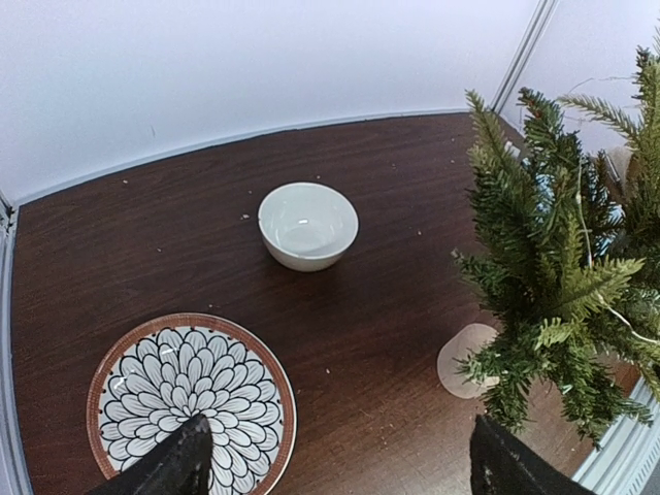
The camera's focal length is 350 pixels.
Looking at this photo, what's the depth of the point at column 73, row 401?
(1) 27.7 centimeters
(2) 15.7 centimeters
(1) 27.7 centimeters

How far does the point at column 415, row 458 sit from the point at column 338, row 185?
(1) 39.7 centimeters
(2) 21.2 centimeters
(1) 39.7 centimeters

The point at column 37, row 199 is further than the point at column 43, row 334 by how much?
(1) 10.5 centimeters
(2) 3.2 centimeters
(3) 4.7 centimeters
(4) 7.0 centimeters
(1) 10.5 centimeters

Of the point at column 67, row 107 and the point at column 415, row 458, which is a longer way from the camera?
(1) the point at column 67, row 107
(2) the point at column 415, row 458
(1) the point at column 67, row 107

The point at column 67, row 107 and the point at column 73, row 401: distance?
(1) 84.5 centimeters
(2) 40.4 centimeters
(2) 40.4 centimeters

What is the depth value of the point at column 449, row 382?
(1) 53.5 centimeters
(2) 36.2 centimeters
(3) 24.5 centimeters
(2) 36.2 centimeters

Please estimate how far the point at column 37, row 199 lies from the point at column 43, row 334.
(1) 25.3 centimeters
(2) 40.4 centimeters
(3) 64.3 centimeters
(1) 25.3 centimeters

